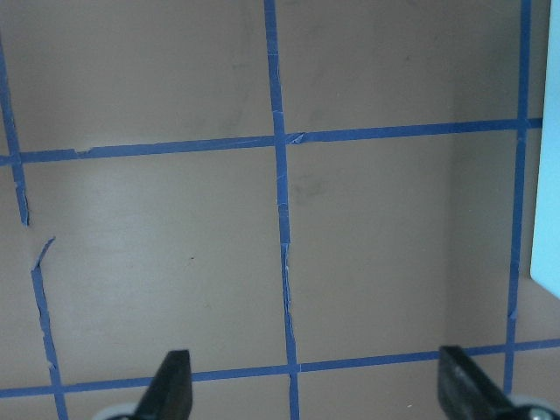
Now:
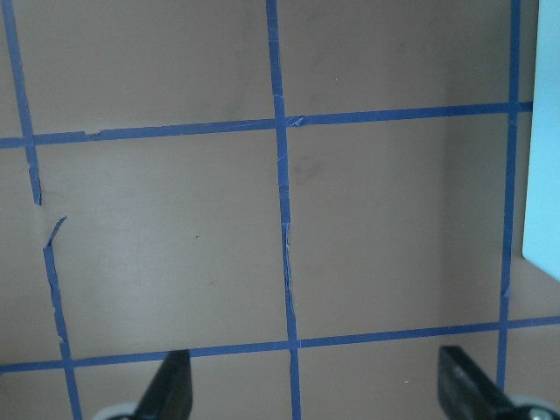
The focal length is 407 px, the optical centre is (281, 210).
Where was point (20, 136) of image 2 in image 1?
[6, 154]
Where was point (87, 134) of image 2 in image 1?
[76, 151]
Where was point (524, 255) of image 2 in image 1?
[532, 275]
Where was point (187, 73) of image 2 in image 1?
[182, 89]
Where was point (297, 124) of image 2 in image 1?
[298, 141]
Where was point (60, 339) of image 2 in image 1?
[50, 364]
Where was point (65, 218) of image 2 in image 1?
[54, 239]
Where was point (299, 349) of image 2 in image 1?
[299, 373]
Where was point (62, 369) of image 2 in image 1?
[52, 395]
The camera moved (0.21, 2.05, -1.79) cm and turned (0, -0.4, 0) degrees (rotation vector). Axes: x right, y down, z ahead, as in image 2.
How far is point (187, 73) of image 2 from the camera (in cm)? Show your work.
Same point in image 1: (182, 89)
Lens distortion: small
Without the rotation = (182, 89) rotated by (0, 0.4, 0) degrees = (185, 89)
Disparity in y = 89 - 73 = 16 px
Pixels from centre = 89 - 210 = -121 px
Depth = (focal length × move down - pixels from centre × move ahead) / disparity = (407 × 2.05 - (-121) × (-1.79)) / 16 = (834.35 - 216.59) / 16 = 617.76 / 16 = 38.6 cm
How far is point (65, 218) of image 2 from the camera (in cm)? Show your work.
Same point in image 1: (54, 239)
Lens distortion: small
Without the rotation = (54, 239) rotated by (0, 0.4, 0) degrees = (58, 239)
Disparity in y = 239 - 218 = 21 px
Pixels from centre = 239 - 210 = 29 px
Depth = (focal length × move down - pixels from centre × move ahead) / disparity = (407 × 2.05 - 29 × (-1.79)) / 21 = (834.35 - (-51.91)) / 21 = 886.26 / 21 = 42.2 cm
